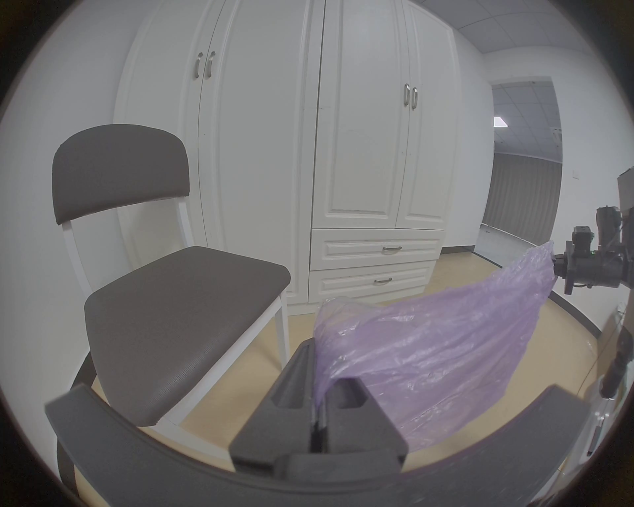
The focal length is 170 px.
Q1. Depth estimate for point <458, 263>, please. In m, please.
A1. That's 1.537 metres.

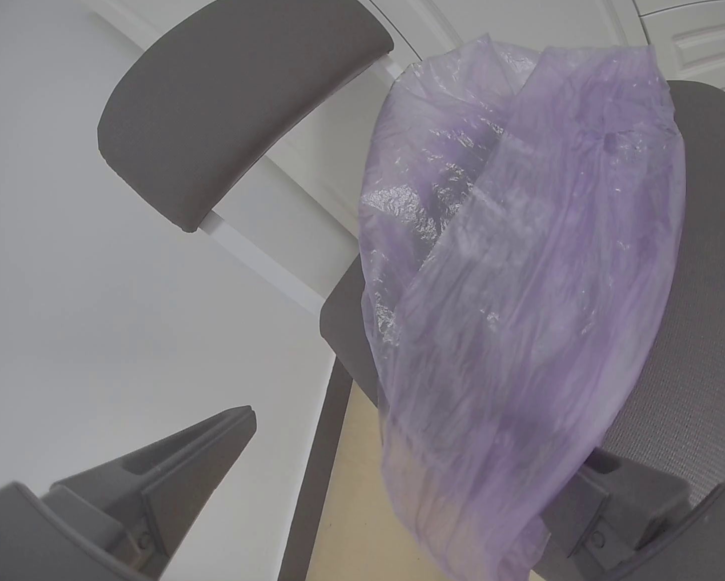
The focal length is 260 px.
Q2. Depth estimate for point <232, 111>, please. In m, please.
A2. That's 0.221 metres.

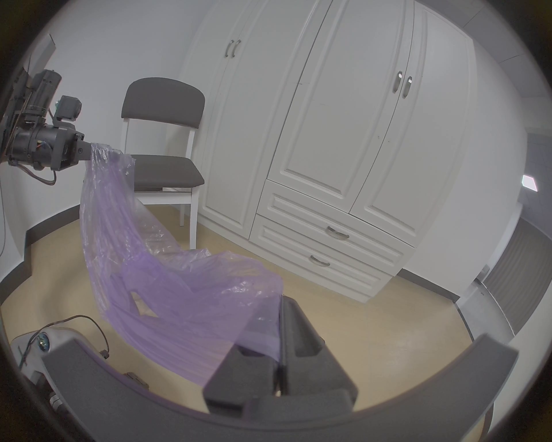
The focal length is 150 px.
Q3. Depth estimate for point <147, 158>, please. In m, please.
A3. That's 0.473 metres.

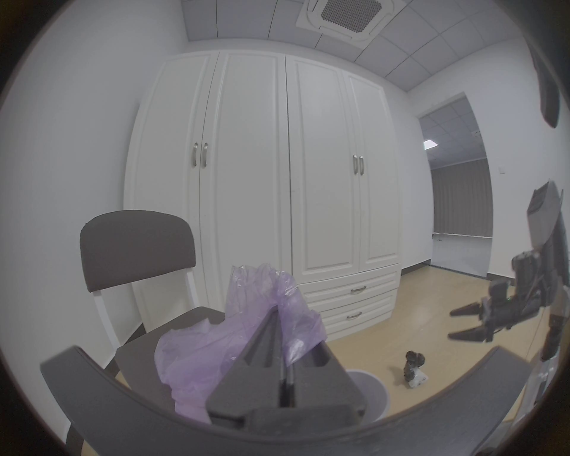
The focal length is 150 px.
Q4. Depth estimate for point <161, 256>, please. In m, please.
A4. That's 0.405 metres.

